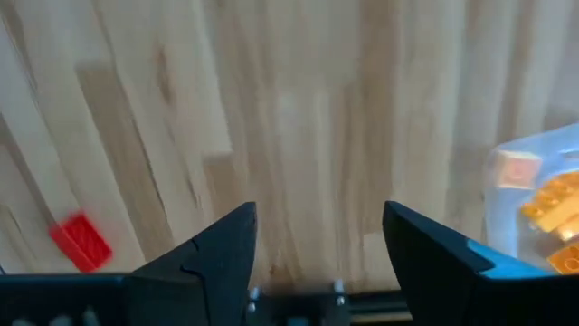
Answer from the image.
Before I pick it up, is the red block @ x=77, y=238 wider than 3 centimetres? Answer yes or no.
Yes.
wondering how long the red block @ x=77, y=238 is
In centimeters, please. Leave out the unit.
6.4
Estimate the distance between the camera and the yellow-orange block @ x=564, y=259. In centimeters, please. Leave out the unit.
32.0
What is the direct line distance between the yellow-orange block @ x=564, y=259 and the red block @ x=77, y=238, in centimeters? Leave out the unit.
54.5
